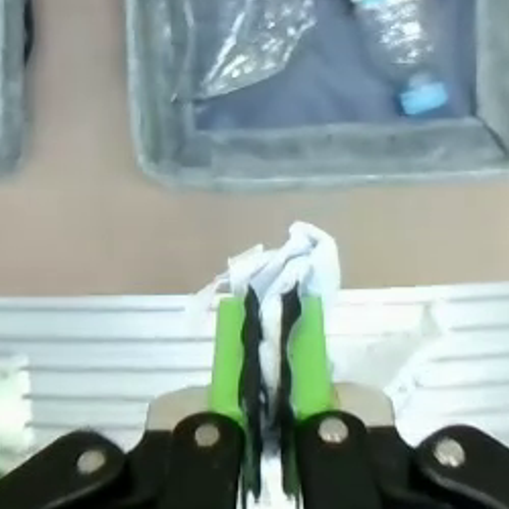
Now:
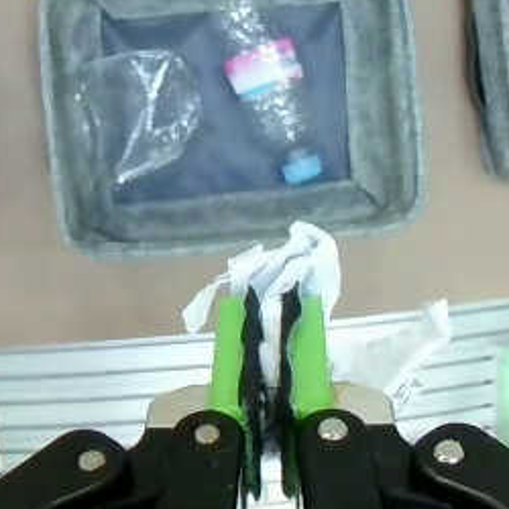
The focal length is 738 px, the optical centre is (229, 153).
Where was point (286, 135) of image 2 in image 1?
[409, 54]
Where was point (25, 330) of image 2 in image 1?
[78, 277]
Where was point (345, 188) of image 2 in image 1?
[468, 127]
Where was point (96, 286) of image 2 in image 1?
[168, 227]
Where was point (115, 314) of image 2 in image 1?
[188, 263]
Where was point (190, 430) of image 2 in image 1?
on the gripper
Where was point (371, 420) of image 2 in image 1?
on the gripper
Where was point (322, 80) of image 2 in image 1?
out of view
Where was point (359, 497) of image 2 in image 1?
on the gripper
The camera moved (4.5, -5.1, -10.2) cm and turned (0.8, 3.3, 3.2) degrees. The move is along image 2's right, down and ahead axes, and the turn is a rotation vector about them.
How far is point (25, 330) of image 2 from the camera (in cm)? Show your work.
Same point in image 1: (78, 277)
Lens distortion: too large to triangulate
Estimated depth ≈ 62.6 cm
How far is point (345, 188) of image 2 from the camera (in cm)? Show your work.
Same point in image 1: (468, 127)
Lens distortion: too large to triangulate
Estimated depth ≈ 63.3 cm
